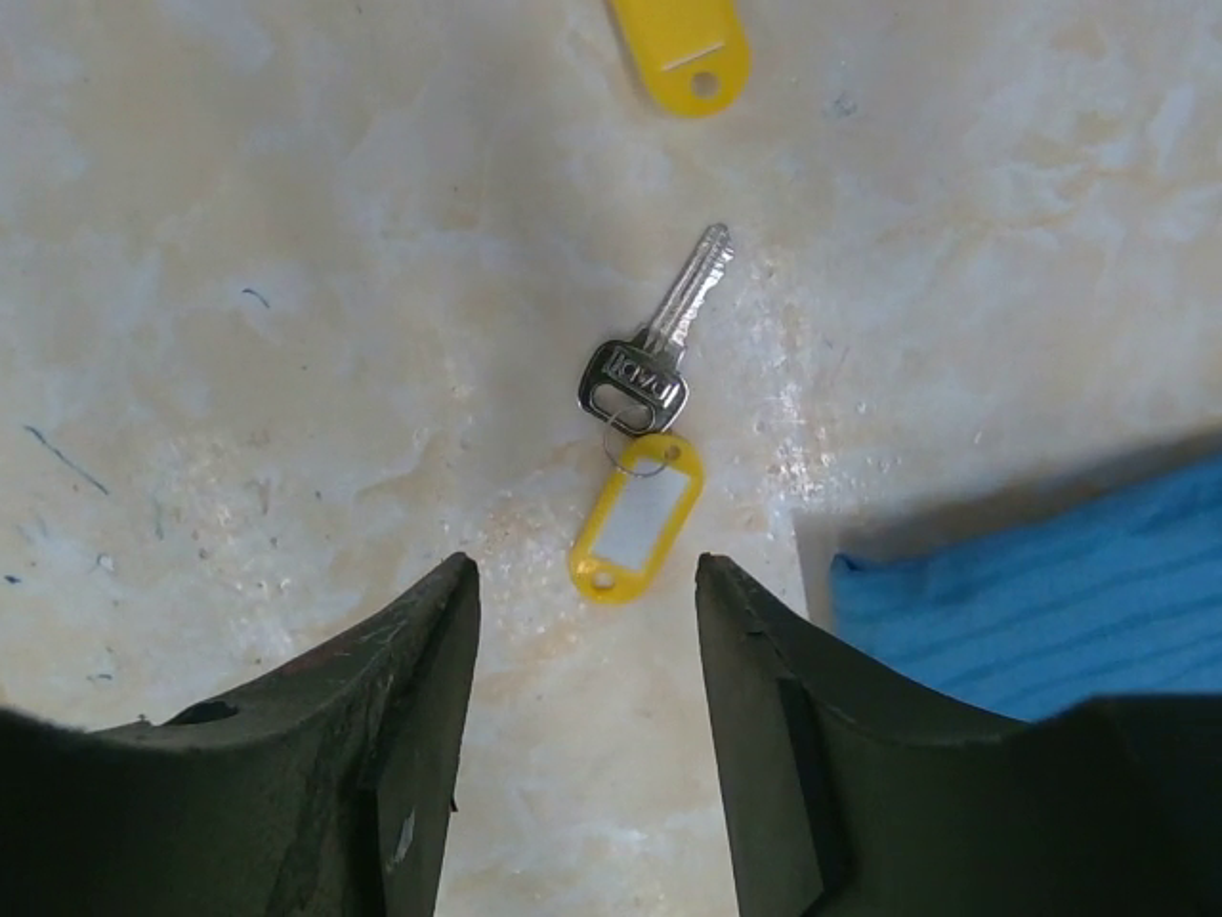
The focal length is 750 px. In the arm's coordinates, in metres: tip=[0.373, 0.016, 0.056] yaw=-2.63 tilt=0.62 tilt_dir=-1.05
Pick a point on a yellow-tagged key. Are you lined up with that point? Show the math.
Yellow-tagged key: at (642, 507)
Going straight down, the gripper lands at: (595, 503)
Offset right in the image ≈ 0.012 m
Offset up in the image ≈ -0.001 m
Image right, in the arm's axes = (cos(yaw), sin(yaw)) = (cos(-2.63), sin(-2.63)) = (-0.872, -0.490)
Image up, in the arm's axes = (-sin(yaw), cos(yaw)) = (0.490, -0.872)
Move = offset right × image right + offset up × image up = 0.012 × (-0.872, -0.490) + (-0.001) × (0.490, -0.872) = (-0.011, -0.005) m
Goal = tip + move = (0.373, 0.016) + (-0.011, -0.005) = (0.362, 0.011) m
Distance to move = √((-0.011)² + (-0.005)²) = 0.012 m
Lined up (within 0.02 m)? 0.012 < 0.02, so yes
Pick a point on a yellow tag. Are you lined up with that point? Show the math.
Yellow tag: at (690, 48)
Going straight down, the gripper lands at: (595, 503)
Offset right in the image ≈ 0.019 m
Offset up in the image ≈ 0.101 m
Image right, in the arm's axes = (cos(yaw), sin(yaw)) = (cos(-2.63), sin(-2.63)) = (-0.872, -0.490)
Image up, in the arm's axes = (-sin(yaw), cos(yaw)) = (0.490, -0.872)
Move = offset right × image right + offset up × image up = 0.019 × (-0.872, -0.490) + 0.101 × (0.490, -0.872) = (0.033, -0.097) m
Goal = tip + move = (0.373, 0.016) + (0.033, -0.097) = (0.406, -0.081) m
Distance to move = √(0.033² + (-0.097)²) = 0.102 m
Lined up (within 0.02 m)? 0.102 ≥ 0.02, so no
